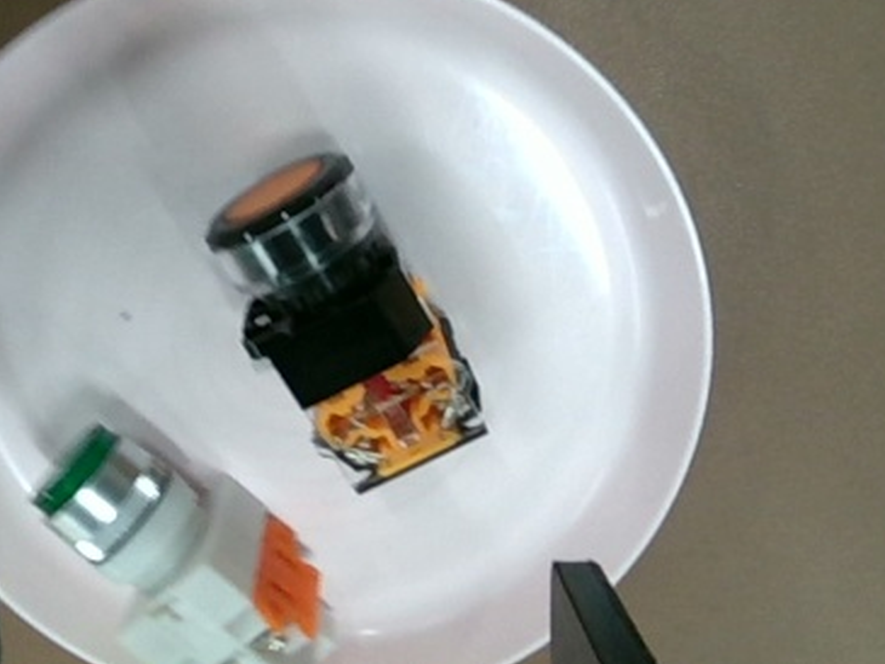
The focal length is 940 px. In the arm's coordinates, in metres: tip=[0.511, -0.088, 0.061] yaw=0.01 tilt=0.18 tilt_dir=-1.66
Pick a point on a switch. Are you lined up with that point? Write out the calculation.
Switch: at (343, 308)
Going straight down, the gripper lands at: (292, 402)
Gap right in the image ≈ 0.012 m
Gap up in the image ≈ 0.037 m
Image right, in the arm's axes = (cos(yaw), sin(yaw)) = (cos(0.01), sin(0.01)) = (1.000, 0.010)
Image up, in the arm's axes = (-sin(yaw), cos(yaw)) = (-0.010, 1.000)
Move = gap right × image right + gap up × image up = 0.012 × (1.000, 0.010) + 0.037 × (-0.010, 1.000) = (0.012, 0.037) m
Target = tip + move = (0.511, -0.088) + (0.012, 0.037) = (0.523, -0.051) m
Length of the move = √(0.012² + 0.037²) = 0.039 m
Lined up (within 0.02 m)? 0.039 ≥ 0.02, so no
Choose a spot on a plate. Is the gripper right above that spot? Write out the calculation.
Plate: at (522, 139)
Going straight down, the gripper lands at: (292, 402)
Gap right in the image ≈ 0.053 m
Gap up in the image ≈ 0.065 m
Image right, in the arm's axes = (cos(yaw), sin(yaw)) = (cos(0.01), sin(0.01)) = (1.000, 0.010)
Image up, in the arm's axes = (-sin(yaw), cos(yaw)) = (-0.010, 1.000)
Move = gap right × image right + gap up × image up = 0.053 × (1.000, 0.010) + 0.065 × (-0.010, 1.000) = (0.052, 0.066) m
Target = tip + move = (0.511, -0.088) + (0.052, 0.066) = (0.563, -0.022) m
Length of the move = √(0.052² + 0.066²) = 0.084 m
Lined up (within 0.02 m)? 0.084 ≥ 0.02, so no
